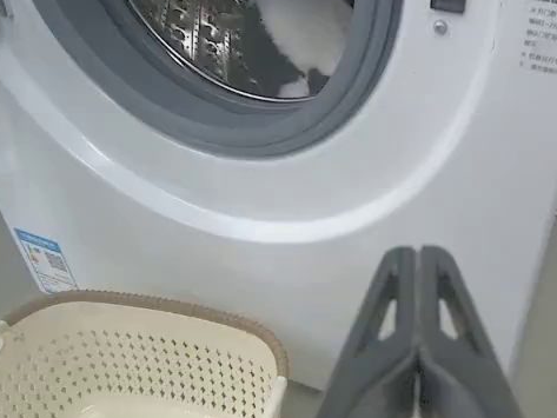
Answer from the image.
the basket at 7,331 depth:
623 mm
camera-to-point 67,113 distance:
608 mm
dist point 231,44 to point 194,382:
388 mm
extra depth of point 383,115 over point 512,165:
56 mm
